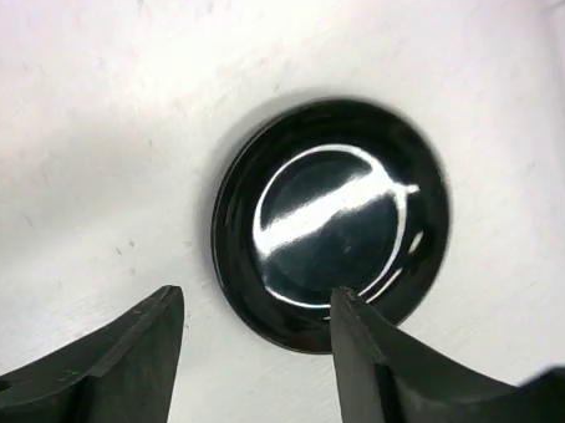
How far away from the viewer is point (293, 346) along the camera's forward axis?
0.945ft

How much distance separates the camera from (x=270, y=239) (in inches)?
11.41

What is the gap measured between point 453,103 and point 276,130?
0.126 meters

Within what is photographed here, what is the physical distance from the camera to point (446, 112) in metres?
0.316

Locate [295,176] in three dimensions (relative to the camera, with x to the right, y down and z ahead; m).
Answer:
(0.007, -0.020, 0.285)

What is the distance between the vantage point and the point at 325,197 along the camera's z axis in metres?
0.296

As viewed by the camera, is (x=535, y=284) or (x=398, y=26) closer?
(x=398, y=26)

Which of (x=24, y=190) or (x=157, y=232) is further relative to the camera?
(x=157, y=232)

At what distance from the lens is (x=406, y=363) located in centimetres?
8.4

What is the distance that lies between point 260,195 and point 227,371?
110mm

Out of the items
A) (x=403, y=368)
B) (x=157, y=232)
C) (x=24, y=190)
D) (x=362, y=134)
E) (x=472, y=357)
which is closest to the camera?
(x=403, y=368)

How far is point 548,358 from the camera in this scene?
1.246 ft

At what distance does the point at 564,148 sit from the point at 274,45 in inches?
8.87

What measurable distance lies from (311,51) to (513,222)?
189 millimetres

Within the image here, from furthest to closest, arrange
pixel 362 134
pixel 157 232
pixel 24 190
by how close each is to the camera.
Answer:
1. pixel 362 134
2. pixel 157 232
3. pixel 24 190

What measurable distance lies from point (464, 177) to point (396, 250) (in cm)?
7.1

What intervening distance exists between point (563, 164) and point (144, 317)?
34.2 cm

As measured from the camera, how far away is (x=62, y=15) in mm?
240

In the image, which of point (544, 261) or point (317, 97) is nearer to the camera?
point (317, 97)

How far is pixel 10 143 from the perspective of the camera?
0.239 metres

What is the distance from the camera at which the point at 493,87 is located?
1.066 feet

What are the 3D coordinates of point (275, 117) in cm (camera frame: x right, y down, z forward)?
(-0.4, -5.1, 26.7)

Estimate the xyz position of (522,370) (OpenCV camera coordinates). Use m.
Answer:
(0.187, 0.124, 0.372)
